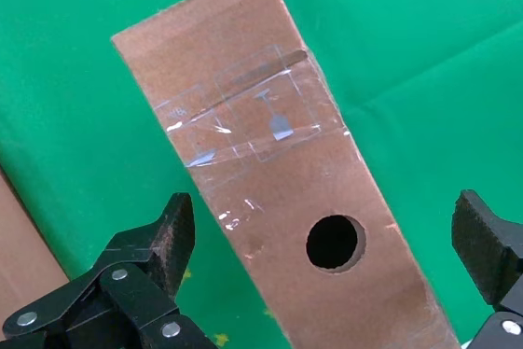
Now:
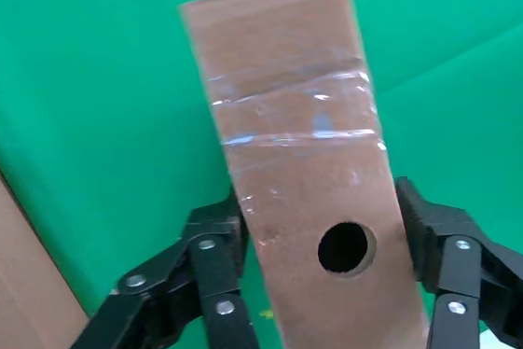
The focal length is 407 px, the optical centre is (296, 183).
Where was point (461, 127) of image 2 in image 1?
[465, 123]
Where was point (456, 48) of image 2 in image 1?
[460, 43]
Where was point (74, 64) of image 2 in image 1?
[75, 63]
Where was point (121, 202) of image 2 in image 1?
[123, 201]
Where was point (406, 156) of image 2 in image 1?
[409, 153]
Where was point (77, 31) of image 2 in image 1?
[78, 29]
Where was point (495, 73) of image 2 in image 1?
[500, 68]
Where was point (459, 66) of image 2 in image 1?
[463, 62]
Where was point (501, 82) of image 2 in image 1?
[505, 78]
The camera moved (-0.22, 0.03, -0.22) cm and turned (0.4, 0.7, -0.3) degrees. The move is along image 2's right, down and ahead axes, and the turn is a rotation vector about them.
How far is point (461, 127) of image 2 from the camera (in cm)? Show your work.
Same point in image 1: (465, 123)
Lens distortion: small
Without the rotation = (465, 123) rotated by (-0.4, -0.7, 0.3) degrees = (459, 127)
Shift in x = 459 - 461 = -2 px, too small to triangulate
Estimated depth ≈ 38.8 cm
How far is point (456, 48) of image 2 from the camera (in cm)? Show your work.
Same point in image 1: (460, 43)
Lens distortion: small
Without the rotation = (460, 43) rotated by (-0.4, -0.7, 0.3) degrees = (455, 48)
Shift in x = 455 - 456 = -1 px, too small to triangulate
Estimated depth ≈ 37.4 cm
